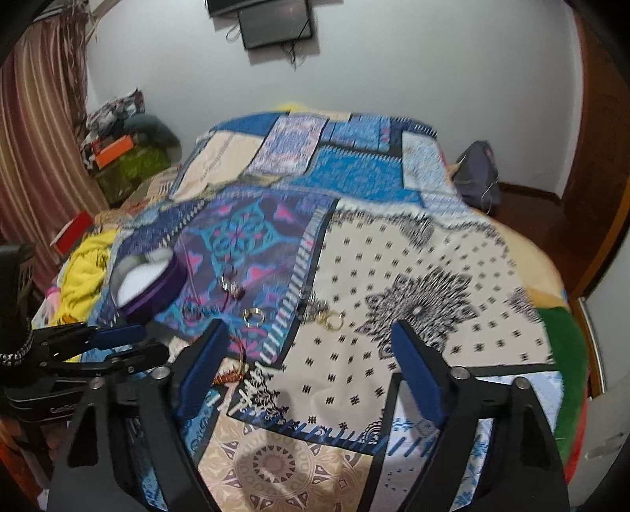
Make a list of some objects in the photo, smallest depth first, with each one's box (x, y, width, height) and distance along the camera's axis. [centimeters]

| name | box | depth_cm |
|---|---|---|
| gold ring | [317, 310, 28, 22] | 22.6 |
| gold ring | [242, 308, 23, 20] | 23.1 |
| silver jewelry | [298, 293, 32, 30] | 23.5 |
| silver earring | [220, 276, 25, 25] | 24.9 |
| patchwork bedspread | [112, 112, 453, 400] | 27.4 |
| dark backpack | [452, 141, 49, 72] | 104.6 |

